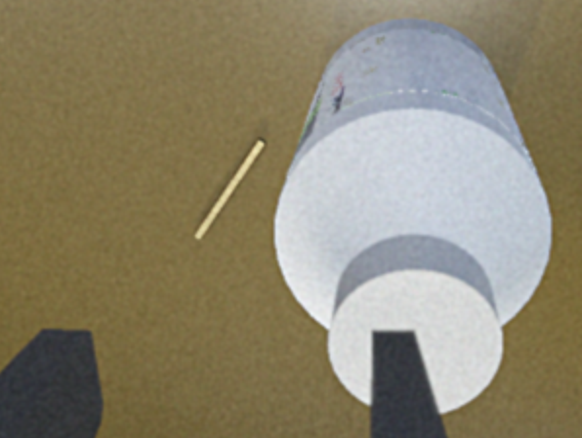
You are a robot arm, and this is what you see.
Distance, the bottle at pixel (413, 206) to the surface at (465, 149) in mm?
Answer: About 18 millimeters.
If you measured straight from the surface at (139, 51) to the surface at (440, 401) with a ruler, what would you get in mm?
Answer: About 159 millimeters.
Looking at this photo, is the bottle at pixel (413, 206) or the surface at (206, 63) farther from where the picture was taken?
Answer: The surface at (206, 63).
